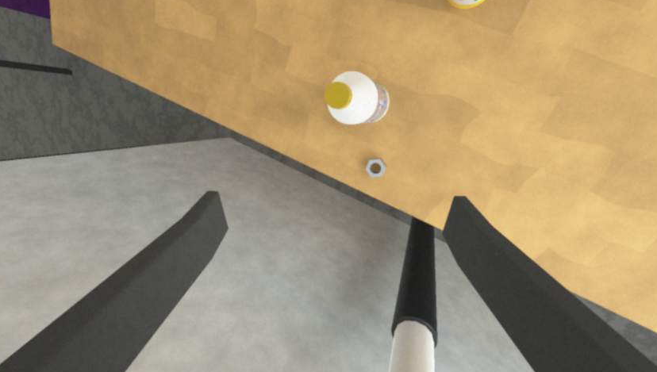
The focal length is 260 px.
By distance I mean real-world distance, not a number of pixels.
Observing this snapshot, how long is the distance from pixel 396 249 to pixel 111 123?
2.263 meters

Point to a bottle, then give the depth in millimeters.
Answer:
[356, 98], 313 millimeters

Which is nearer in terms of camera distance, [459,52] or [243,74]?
[459,52]

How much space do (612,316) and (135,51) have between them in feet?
6.441

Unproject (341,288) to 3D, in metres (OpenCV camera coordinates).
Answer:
(0.039, 0.301, 0.750)

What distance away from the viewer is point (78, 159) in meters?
0.884

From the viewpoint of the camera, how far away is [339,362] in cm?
55.0

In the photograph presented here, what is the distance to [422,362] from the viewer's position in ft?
1.392

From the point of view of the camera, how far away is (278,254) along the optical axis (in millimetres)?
790

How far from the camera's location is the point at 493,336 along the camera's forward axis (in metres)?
0.782

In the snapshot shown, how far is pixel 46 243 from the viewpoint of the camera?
568 mm

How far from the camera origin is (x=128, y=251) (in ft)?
2.040

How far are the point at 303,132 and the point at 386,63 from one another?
0.198m

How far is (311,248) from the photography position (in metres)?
0.870

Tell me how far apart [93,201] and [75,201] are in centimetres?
3.5

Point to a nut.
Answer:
(370, 170)

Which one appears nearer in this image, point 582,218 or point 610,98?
point 610,98

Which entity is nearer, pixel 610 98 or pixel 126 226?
pixel 610 98

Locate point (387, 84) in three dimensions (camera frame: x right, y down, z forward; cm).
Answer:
(10.2, -17.4, 43.8)
